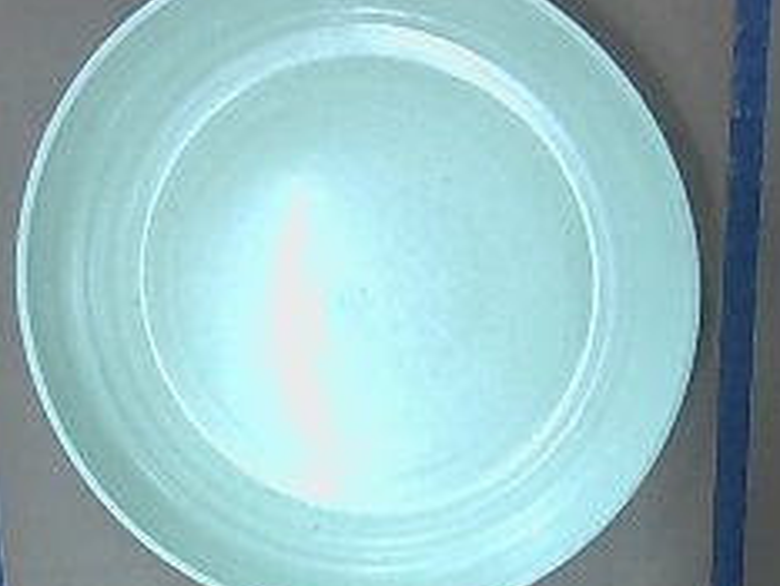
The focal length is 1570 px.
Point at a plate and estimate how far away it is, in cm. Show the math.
Location: (363, 259)
Opposite edges: (18, 281), (697, 281)
Apparent size = 697 - 18 = 679 px
Actual size ≈ 19.8 cm
Distance = focal length * actual size / apparent size = 1570 * 19.8 / 679 = 45.8 cm
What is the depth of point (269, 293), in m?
0.471
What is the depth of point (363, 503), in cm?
48.7
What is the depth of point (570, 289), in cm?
46.2
